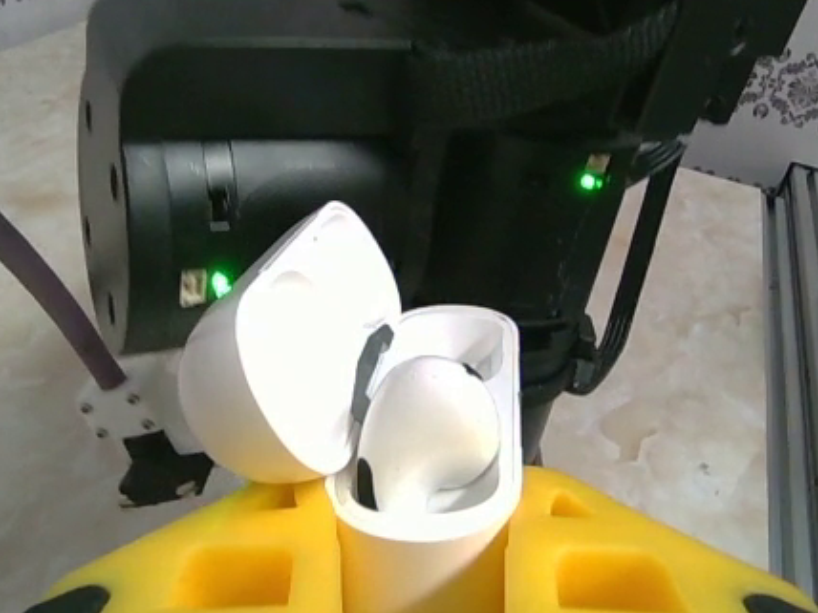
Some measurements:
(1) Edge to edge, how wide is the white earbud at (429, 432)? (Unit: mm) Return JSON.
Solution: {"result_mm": 16}
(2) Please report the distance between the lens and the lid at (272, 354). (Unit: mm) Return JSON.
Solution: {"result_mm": 77}
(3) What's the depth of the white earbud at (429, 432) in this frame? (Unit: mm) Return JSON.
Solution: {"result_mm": 78}
